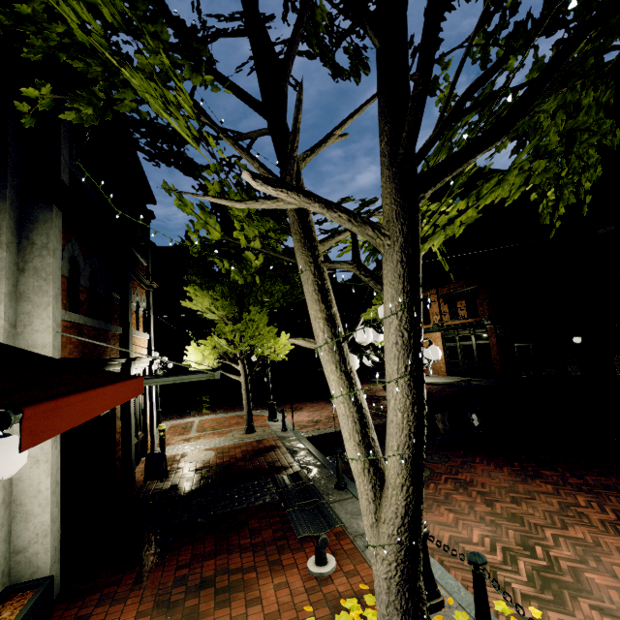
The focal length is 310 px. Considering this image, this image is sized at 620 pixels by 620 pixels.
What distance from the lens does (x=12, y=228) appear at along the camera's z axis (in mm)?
4711

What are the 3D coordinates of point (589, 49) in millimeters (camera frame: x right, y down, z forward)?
(1965, -1829, 2180)

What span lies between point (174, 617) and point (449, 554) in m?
3.97

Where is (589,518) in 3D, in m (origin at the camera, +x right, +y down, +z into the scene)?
(4.81, 3.60, 5.34)

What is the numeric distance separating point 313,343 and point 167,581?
436 cm

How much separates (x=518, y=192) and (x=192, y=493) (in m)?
8.68

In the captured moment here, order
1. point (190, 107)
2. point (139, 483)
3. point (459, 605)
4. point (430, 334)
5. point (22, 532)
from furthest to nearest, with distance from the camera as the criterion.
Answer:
point (430, 334) > point (139, 483) > point (22, 532) > point (459, 605) > point (190, 107)

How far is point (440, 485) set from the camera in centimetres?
700

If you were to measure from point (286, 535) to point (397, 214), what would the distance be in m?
5.68

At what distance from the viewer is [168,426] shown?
50.2ft

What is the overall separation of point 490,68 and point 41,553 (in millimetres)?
7885

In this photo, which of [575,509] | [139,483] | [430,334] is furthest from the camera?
[430,334]

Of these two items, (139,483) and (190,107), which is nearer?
(190,107)

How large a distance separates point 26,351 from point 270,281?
879 cm

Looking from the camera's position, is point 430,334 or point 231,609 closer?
point 231,609

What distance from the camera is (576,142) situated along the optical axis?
3.69m

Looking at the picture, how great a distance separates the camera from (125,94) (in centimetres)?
302

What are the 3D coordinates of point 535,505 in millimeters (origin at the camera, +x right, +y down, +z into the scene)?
(4283, 3712, 5895)

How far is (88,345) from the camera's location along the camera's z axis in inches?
257

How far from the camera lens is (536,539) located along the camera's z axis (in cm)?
495

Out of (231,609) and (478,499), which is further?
(478,499)

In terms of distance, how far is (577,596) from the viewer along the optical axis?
151 inches

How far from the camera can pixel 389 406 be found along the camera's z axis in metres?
2.80
